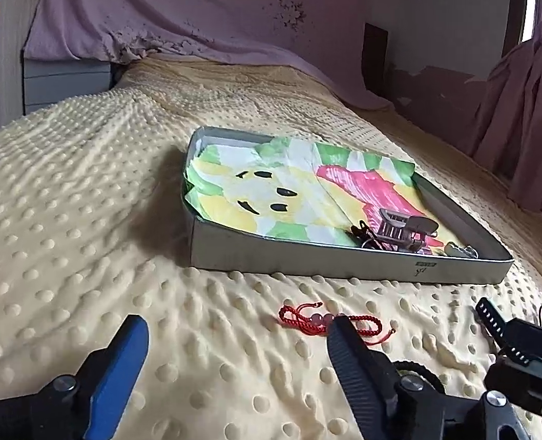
Seen from the camera, the spot at x=405, y=167 lies at a depth of 0.471 meters.
In camera coordinates, the spot at x=299, y=306 has a depth of 0.187 meters.
Of the spot at x=484, y=332 and the spot at x=340, y=61, the shallower in depth is the spot at x=484, y=332.
The distance between the lens and the spot at x=109, y=282 is 0.163 meters.
The spot at x=119, y=296 lies at roughly 0.157 meters from the camera.
The z-distance from the camera to the spot at x=361, y=84 is 1.668 meters.
